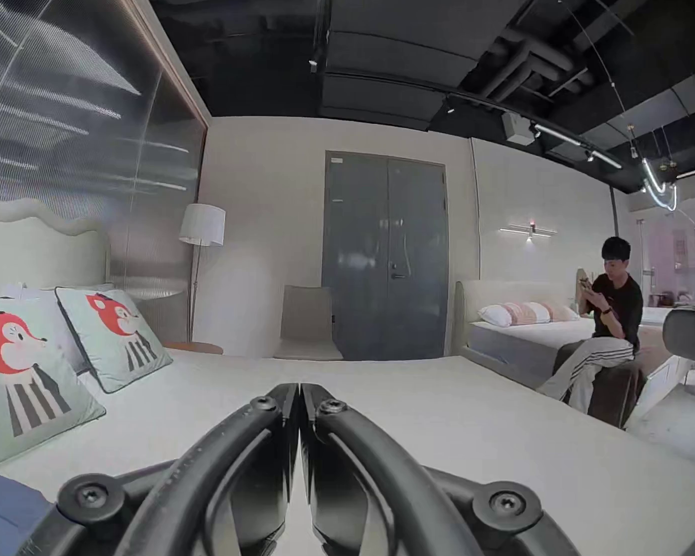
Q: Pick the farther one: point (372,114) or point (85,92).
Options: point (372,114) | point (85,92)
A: point (372,114)
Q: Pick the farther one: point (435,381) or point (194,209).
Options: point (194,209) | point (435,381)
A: point (194,209)
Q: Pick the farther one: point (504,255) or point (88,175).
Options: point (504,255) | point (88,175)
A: point (504,255)
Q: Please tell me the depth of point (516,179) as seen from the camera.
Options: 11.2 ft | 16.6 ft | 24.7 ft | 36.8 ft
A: 11.2 ft
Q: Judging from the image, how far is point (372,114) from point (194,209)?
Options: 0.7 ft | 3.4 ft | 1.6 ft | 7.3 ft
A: 7.3 ft
